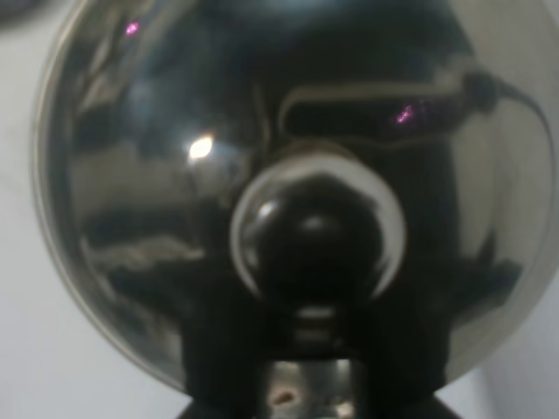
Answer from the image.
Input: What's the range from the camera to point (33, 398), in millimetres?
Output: 233 millimetres.
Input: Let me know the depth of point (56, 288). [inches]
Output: 9.0 inches.
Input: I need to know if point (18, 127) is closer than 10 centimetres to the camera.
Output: No.
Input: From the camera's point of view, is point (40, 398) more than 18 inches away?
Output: No.
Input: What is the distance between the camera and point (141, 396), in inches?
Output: 10.1 inches.
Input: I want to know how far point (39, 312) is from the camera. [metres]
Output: 0.228 metres.
